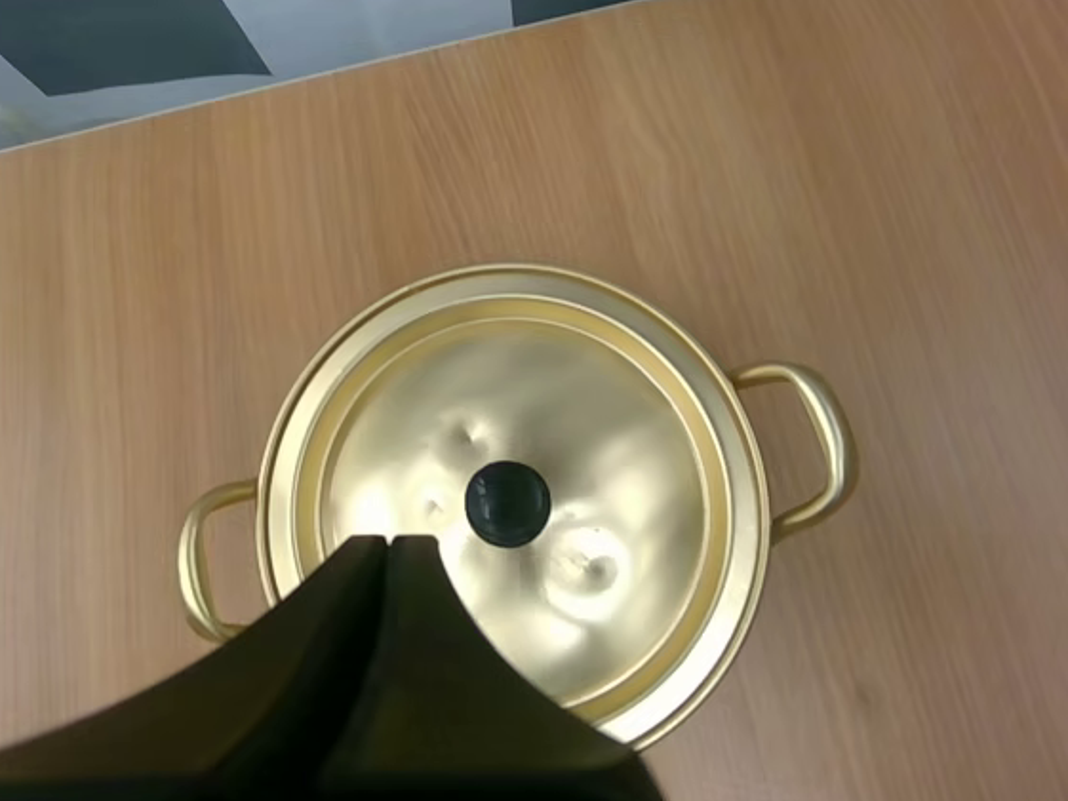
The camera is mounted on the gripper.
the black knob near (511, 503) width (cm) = 2.7
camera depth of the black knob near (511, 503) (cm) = 22.4
